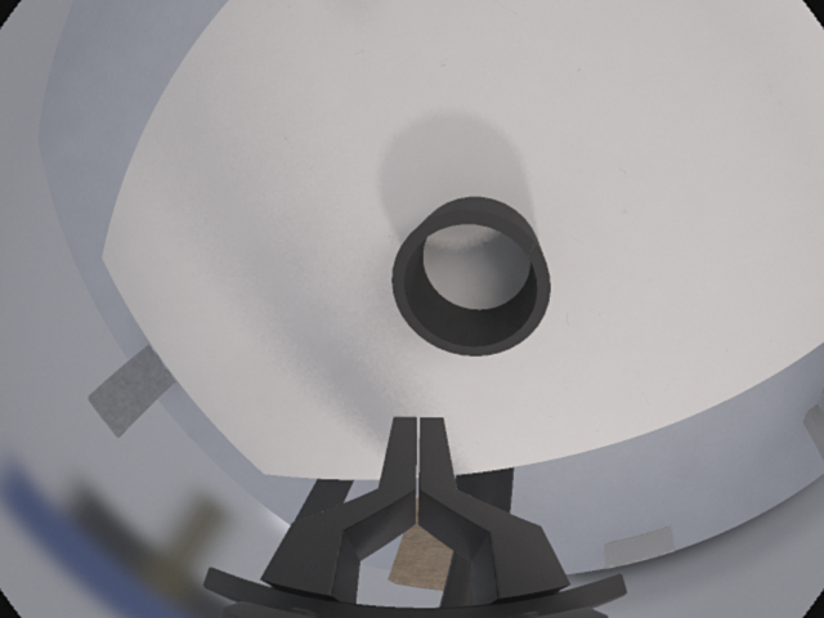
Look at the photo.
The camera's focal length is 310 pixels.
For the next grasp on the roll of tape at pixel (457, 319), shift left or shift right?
right
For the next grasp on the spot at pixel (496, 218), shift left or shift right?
right
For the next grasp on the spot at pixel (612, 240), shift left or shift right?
right
